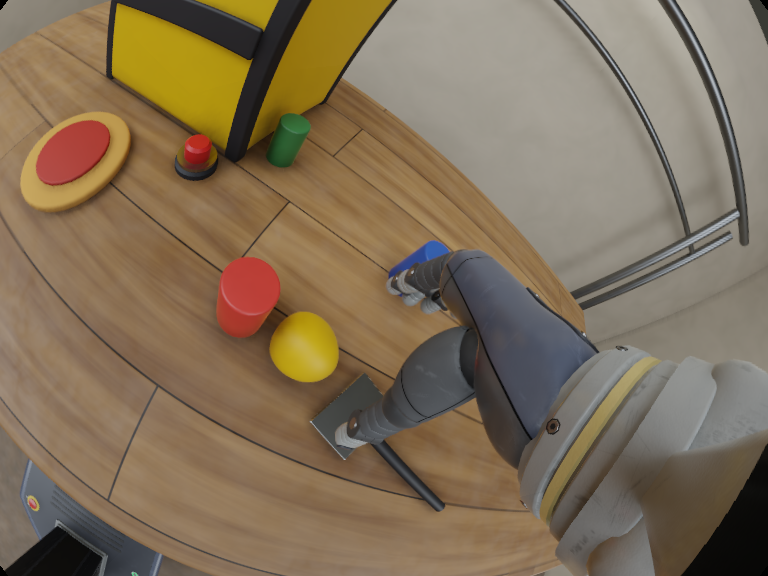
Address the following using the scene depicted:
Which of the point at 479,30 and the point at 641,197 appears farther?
the point at 641,197

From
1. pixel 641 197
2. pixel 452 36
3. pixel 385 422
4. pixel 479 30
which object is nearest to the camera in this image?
pixel 385 422

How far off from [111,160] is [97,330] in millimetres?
211

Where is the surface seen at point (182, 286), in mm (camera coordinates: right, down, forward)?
(-211, -2, 248)

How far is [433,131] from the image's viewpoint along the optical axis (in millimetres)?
1545

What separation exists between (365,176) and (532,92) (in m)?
1.381

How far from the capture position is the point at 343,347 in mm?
332

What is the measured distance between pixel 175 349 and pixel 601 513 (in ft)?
1.024

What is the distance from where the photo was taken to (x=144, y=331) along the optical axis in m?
0.209

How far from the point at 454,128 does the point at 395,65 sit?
1.693 feet

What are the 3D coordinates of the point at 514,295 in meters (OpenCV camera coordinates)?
(0.047, 0.003, 0.096)

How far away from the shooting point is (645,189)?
1.222 meters

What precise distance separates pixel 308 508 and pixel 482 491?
28.6cm

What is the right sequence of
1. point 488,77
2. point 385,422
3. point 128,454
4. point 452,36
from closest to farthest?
point 385,422, point 128,454, point 452,36, point 488,77

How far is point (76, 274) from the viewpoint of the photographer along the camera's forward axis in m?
0.173

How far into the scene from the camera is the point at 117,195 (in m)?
0.222

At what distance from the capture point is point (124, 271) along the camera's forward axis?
21.1cm

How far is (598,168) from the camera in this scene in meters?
1.300

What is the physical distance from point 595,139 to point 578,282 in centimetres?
124.1

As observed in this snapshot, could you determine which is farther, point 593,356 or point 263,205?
point 263,205

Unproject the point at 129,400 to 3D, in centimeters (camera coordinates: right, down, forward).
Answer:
(-23.8, 10.5, 17.7)

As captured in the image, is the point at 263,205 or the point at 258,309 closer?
the point at 258,309

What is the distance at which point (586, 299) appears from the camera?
83.40 inches
